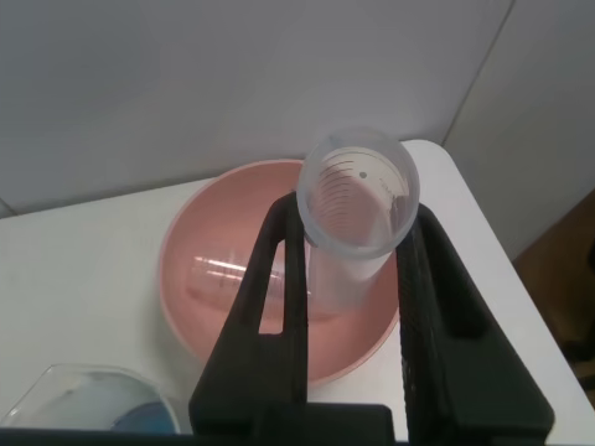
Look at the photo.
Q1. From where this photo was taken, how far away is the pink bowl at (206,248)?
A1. 27.3 centimeters

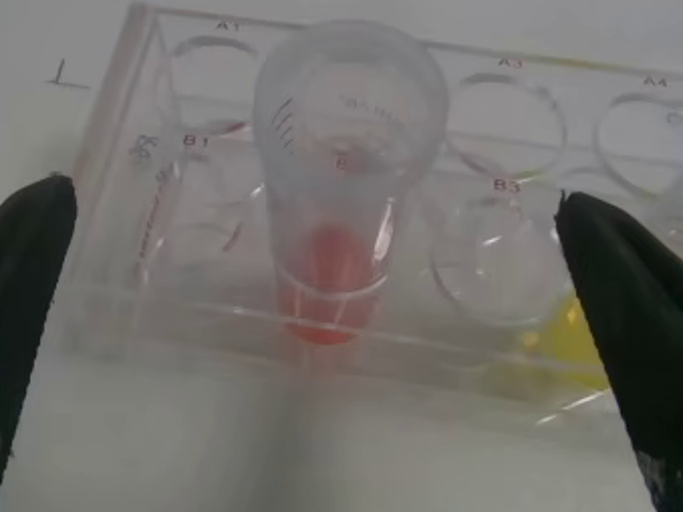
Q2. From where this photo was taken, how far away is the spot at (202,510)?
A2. 18.5 centimeters

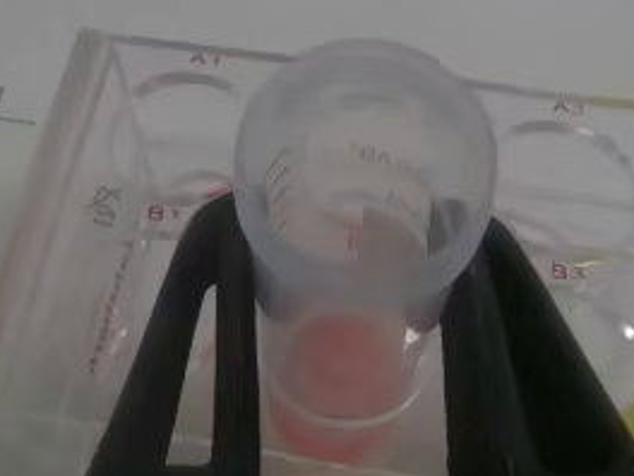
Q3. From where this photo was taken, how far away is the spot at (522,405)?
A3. 9.1 centimeters

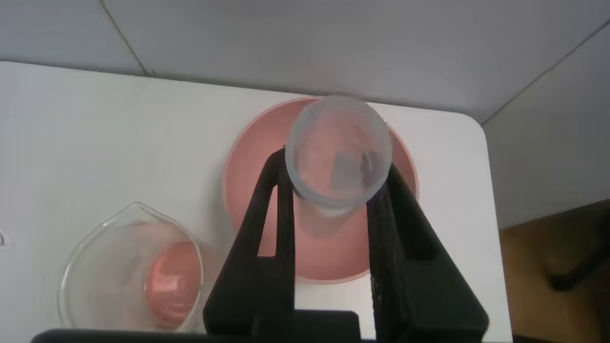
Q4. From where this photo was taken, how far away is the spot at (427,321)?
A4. 6.4 centimeters

